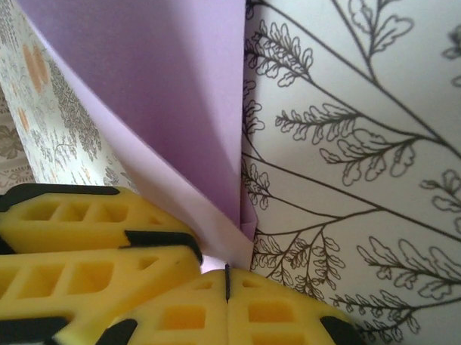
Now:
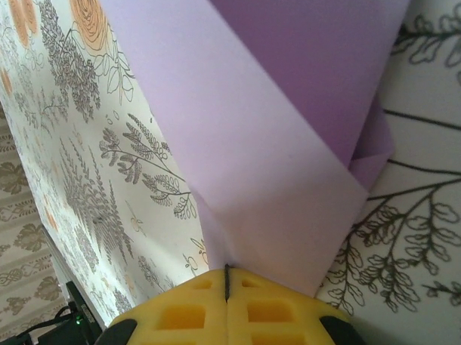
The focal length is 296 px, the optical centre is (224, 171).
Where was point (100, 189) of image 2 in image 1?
hidden
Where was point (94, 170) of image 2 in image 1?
hidden
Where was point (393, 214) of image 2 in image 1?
[303, 244]
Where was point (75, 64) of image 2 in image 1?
[79, 112]
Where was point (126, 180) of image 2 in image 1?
hidden
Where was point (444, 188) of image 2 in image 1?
[327, 226]
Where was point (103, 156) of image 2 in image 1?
hidden
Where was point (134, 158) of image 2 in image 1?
hidden
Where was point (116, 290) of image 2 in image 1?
hidden
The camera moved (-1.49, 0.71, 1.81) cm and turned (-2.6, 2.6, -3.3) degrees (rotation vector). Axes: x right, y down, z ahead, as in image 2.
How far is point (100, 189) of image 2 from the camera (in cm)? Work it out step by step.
Match in image 1: hidden, so can't triangulate
Depth ≈ 18.5 cm
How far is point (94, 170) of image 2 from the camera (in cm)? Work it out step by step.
Match in image 1: hidden, so can't triangulate
Depth ≈ 18.3 cm
